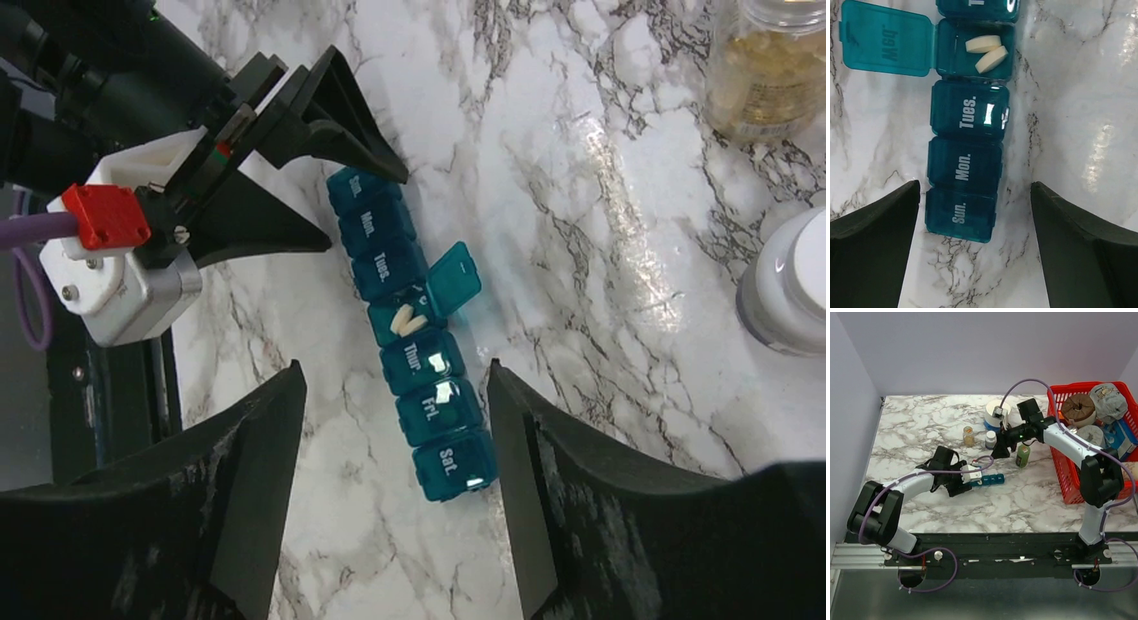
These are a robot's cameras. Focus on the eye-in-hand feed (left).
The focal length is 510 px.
Question: What is the lateral distance, with direction, from the gripper tips to the amber bottle at <774, 65>?
Answer: 137 millimetres right

Question: Still short of the amber bottle at <774, 65> after the jaws advance 83 millimetres straight ahead? (yes/no)
Answer: yes

